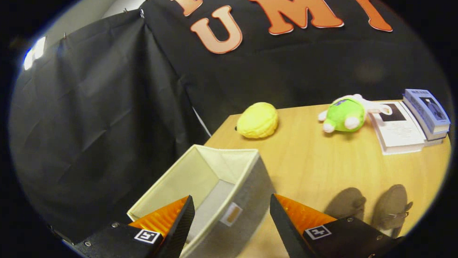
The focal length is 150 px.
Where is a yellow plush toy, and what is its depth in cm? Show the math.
Pixel: (257, 120)
Edge pixels: (237, 120), (278, 120)
Apparent size = 278 - 237 = 41 px
Actual size ≈ 15.3 cm
Distance from the camera = focal length × actual size / apparent size = 150 × 15.3 / 41 = 56.0 cm
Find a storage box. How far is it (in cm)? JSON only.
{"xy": [207, 194], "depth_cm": 40.2}
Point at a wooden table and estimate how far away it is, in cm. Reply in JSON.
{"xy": [320, 165], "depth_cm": 34.7}
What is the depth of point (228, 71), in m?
0.82
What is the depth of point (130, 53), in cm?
74.4
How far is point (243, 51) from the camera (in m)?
0.69
